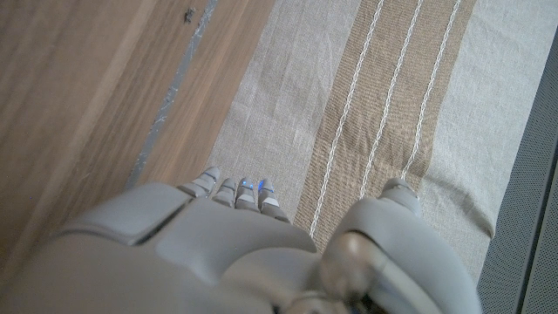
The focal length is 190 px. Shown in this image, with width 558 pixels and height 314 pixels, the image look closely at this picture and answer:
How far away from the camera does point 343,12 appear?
537 millimetres

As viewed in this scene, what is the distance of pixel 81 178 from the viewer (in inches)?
5.92

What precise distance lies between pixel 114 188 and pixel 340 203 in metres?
0.463

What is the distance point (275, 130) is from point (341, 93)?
0.200 m

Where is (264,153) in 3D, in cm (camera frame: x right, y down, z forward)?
(-4.6, -2.5, 49.6)

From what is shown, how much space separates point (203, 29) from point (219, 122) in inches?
8.93

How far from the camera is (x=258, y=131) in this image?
497 mm

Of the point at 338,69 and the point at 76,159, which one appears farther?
the point at 338,69

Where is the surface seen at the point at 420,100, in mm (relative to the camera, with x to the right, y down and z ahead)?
(395, -166, 553)

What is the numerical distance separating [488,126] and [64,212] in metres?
0.904

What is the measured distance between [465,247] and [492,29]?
610 millimetres

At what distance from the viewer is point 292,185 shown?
1.644 ft

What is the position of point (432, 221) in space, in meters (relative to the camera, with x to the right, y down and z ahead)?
(0.427, 0.151, 0.550)

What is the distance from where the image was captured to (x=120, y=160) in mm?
185

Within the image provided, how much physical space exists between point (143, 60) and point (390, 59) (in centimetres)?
60.0

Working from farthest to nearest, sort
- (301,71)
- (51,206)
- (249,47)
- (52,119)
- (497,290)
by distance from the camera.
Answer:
(497,290) > (301,71) > (249,47) > (51,206) > (52,119)

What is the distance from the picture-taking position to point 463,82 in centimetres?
57.2

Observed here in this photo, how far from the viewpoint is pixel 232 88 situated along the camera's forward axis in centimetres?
44.6

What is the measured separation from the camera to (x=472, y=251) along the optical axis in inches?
22.12

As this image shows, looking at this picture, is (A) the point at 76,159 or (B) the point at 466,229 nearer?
(A) the point at 76,159

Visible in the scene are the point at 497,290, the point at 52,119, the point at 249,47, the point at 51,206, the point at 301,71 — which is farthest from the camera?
the point at 497,290

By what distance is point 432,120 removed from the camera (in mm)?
554

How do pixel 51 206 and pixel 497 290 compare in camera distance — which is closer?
pixel 51 206
